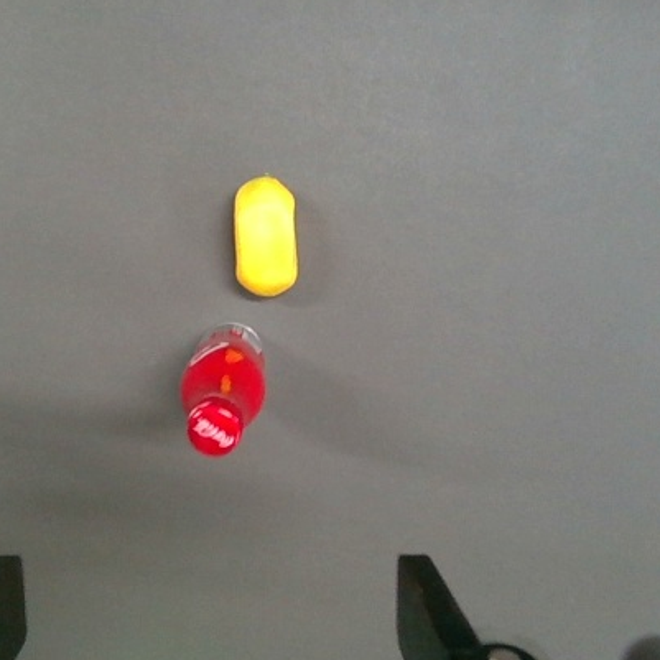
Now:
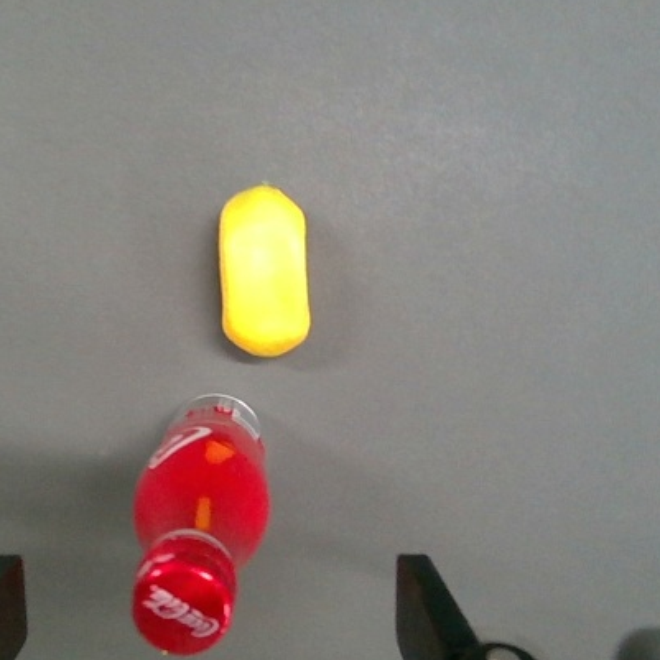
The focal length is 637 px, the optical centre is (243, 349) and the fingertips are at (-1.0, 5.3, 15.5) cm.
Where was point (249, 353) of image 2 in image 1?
[254, 293]
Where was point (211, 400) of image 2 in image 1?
[228, 326]
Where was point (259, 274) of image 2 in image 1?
[261, 239]
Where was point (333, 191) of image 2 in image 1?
[317, 178]
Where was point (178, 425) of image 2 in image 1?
[205, 342]
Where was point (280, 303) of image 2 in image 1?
[276, 260]
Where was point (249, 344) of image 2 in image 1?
[254, 288]
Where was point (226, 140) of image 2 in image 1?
[241, 140]
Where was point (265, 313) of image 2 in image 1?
[266, 266]
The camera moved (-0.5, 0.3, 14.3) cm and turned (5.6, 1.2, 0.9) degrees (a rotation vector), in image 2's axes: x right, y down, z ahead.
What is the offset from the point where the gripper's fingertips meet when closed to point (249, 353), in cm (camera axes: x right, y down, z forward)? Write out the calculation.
Same point in image 1: (254, 293)
Lens distortion: small
With the camera's turn undone = (254, 293) rotated by (-5.6, -1.2, -0.9) degrees = (240, 355)
Shift in x = 240 - 249 = -9 px, too small to triangulate
Depth by eye ≈ 32.3 cm
Right of the camera = (x - centre x) × depth / focal length = (249 - 243) × 32.3 / 637 = 0.3 cm
Down from the camera = (y - centre y) × depth / focal length = (353 - 349) × 32.3 / 637 = 0.2 cm
From the fingertips = (right, down, depth) - fingertips = (0.3, 0.2, 32.3) - (-1.0, 5.3, 15.5) = (1.3, -5.1, 16.8) cm
Is that point where the fingertips would close? no
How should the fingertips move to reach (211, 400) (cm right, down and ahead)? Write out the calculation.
Same point in image 1: (228, 326)
Lens distortion: small
With the camera's turn undone = (228, 326) rotated by (-5.6, -1.2, -0.9) degrees = (215, 389)
Shift in y = 389 - 400 = -11 px
Pixels from centre = 389 - 349 = 40 px
Depth = (focal length × move down - pixels from centre × move ahead) / shift = (637 × 0.3 - 40 × 14.3) / (-11) = (191.1 - 572) / (-11) = -380.9 / (-11) = 34.6 cm
Right of the camera = (x - centre x) × depth / focal length = (211 - 243) × 34.6 / 637 = -1.7 cm
Down from the camera = (y - centre y) × depth / focal length = (400 - 349) × 34.6 / 637 = 2.8 cm
From the fingertips = (right, down, depth) - fingertips = (-1.7, 2.8, 34.6) - (-1.0, 5.3, 15.5) = (-0.7, -2.5, 19.1) cm
Is that point where the fingertips would close? no
